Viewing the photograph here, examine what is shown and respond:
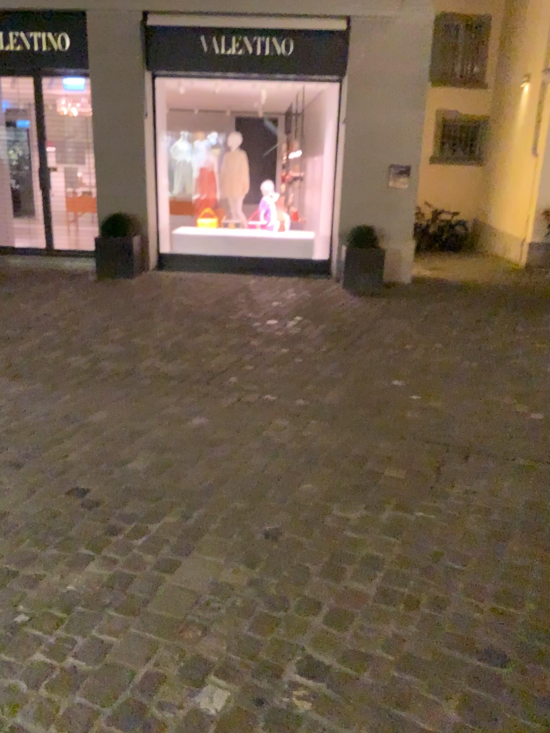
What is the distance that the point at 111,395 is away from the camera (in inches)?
152

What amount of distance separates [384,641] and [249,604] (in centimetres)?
44

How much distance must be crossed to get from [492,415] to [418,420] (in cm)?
49

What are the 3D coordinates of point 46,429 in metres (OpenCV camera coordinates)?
(-1.23, 0.38, 3.31)

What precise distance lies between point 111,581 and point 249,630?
20.7 inches

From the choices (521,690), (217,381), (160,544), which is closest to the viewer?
(521,690)

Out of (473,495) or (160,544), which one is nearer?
(160,544)

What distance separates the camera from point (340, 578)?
214 centimetres

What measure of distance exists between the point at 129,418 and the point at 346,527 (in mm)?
1567

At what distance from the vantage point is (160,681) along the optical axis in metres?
1.70

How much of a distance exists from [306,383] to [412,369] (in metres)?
0.86

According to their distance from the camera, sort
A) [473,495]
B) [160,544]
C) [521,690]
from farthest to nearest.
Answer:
[473,495], [160,544], [521,690]

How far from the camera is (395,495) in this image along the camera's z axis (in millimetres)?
2736

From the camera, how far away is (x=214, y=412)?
3.65 metres

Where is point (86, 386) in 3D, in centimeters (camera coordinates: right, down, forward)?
(-123, 18, 402)

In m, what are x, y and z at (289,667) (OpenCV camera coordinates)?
(0.04, 0.88, 1.76)

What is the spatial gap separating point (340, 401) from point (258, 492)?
133 cm

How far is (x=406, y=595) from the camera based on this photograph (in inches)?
80.9

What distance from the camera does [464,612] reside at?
1.98 metres

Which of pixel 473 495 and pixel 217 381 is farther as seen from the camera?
pixel 217 381

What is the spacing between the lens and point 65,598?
2.01 meters

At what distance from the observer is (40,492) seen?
8.72 ft
